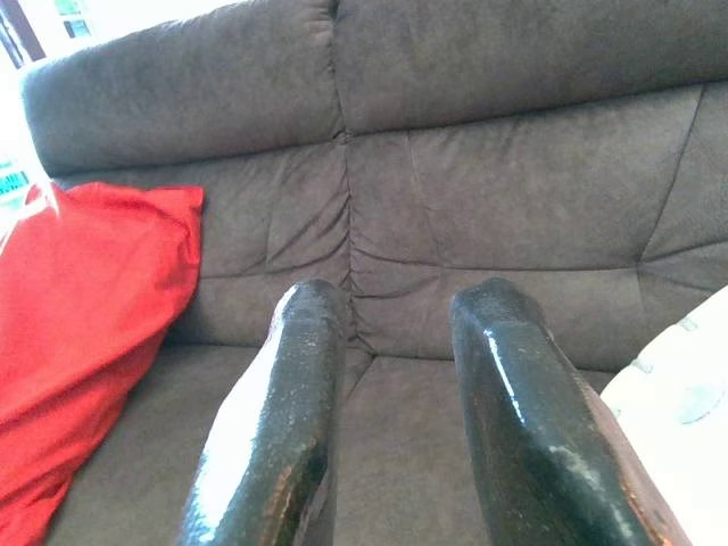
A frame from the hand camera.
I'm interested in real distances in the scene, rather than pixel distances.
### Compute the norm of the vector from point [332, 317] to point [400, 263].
about 56.3 centimetres

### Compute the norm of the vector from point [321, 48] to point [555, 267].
about 41.9 centimetres

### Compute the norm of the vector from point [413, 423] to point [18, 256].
about 66.0 centimetres

